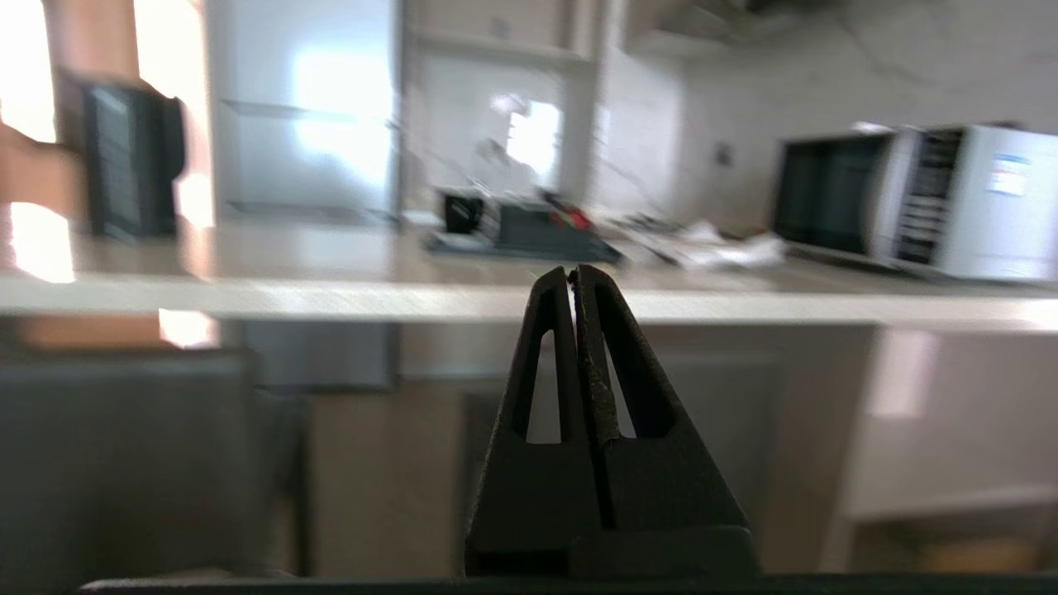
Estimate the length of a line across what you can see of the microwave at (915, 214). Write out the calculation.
True span ≈ 27.5 cm
Edges: (915, 129), (915, 269)
Apparent span = 269 − 129 = 140 px
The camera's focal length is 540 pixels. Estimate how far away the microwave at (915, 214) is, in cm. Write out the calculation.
Distance from the camera = focal length × true span / apparent span = 540 × 27.5 / 140 = 106.1 cm
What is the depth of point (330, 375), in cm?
234.6
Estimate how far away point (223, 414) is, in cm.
54.7
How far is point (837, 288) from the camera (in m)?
0.869
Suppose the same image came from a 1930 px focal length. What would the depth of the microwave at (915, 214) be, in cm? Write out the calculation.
Distance from the camera = focal length × true span / apparent span = 1930 × 27.5 / 140 = 379.1 cm
